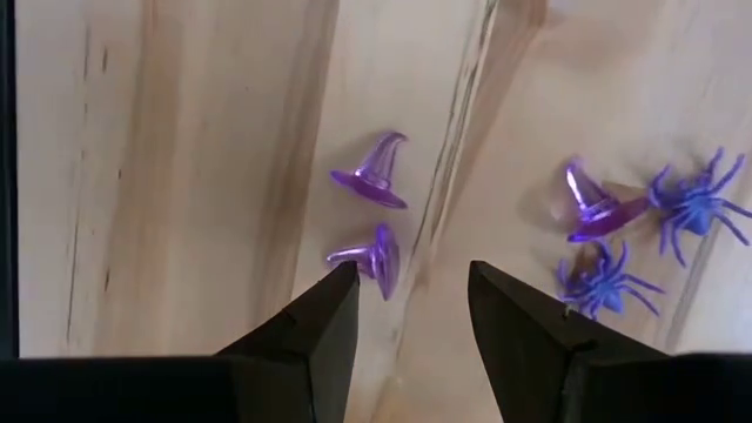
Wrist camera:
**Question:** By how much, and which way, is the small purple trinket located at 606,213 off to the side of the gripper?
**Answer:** Roughly 5.8 cm right.

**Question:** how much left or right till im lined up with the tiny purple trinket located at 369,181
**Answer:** About 1.5 cm left.

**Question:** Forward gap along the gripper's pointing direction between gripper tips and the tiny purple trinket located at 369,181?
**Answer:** Close to 1.7 cm.

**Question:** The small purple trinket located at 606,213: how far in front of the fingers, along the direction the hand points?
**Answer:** Something like 1.2 cm.

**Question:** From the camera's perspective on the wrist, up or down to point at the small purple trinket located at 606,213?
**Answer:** Go up to aim at the small purple trinket located at 606,213.

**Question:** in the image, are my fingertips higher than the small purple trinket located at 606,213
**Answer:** No.

